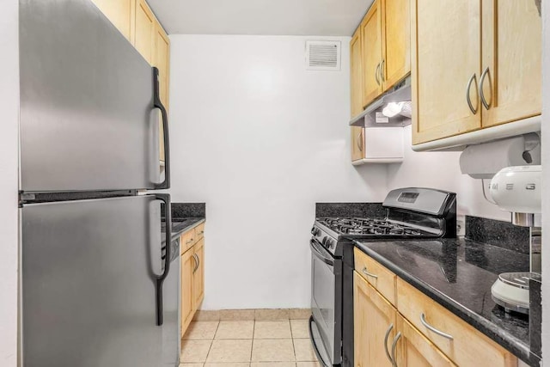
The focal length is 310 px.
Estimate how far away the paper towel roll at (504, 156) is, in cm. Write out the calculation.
Opposite edges: (459, 166), (540, 149)
Real size ≈ 32.3 cm
Size in the image = √((540 − 459)² + (166 − 149)²) = 83 px
Distance = focal length × real size ÷ size in the image = 310 × 32.3 ÷ 83 = 120.6 cm
